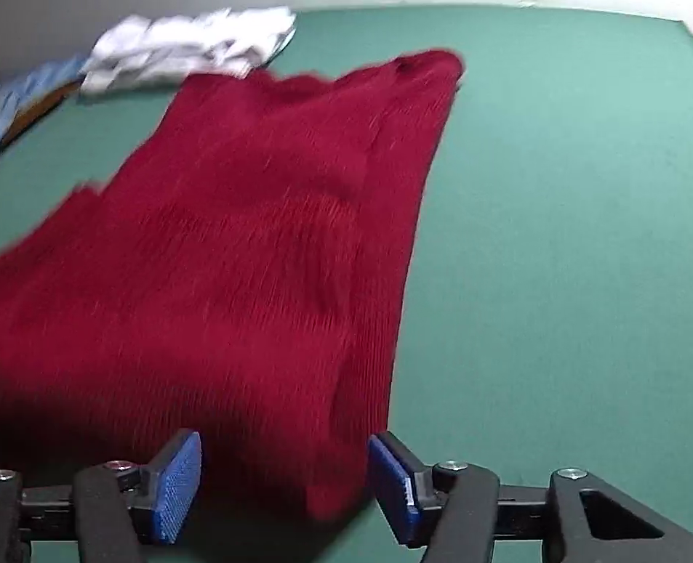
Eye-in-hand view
1. Depth reading at the surface at (x=681, y=46)? In mm, please. A rough figure will do. Return JSON.
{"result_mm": 505}
2. Along the optical axis, what's the offset from the surface at (x=265, y=221) to the surface at (x=97, y=48)? In mm, please. A rough figure will do. Return JSON.
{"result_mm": 318}
3. quick check: the surface at (x=509, y=418) or the surface at (x=437, y=552) closer to cam? Return JSON.
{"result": "surface at (x=437, y=552)"}
4. For this photo, is the surface at (x=377, y=325) or the surface at (x=176, y=62) closer to the camera? Return JSON.
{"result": "surface at (x=377, y=325)"}
5. How far off is the surface at (x=377, y=325) from the surface at (x=97, y=48)? In mm, please. A rough figure will do. Return JSON.
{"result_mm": 578}
